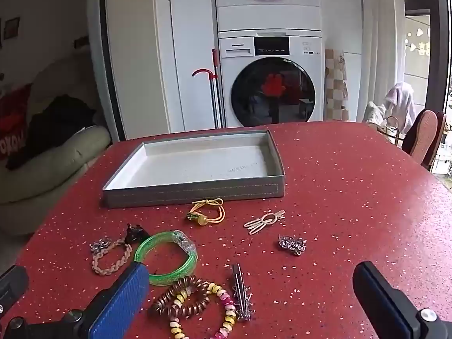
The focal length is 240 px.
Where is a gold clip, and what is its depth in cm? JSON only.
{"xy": [264, 222], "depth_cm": 31.0}
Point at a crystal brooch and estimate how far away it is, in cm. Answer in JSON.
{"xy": [293, 244], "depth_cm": 27.1}
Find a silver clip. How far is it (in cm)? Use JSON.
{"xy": [241, 294], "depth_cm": 21.5}
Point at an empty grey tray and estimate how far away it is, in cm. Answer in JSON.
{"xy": [193, 193], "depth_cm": 34.7}
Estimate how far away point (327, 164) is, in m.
0.441
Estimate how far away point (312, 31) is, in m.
1.103
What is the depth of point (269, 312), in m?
0.205
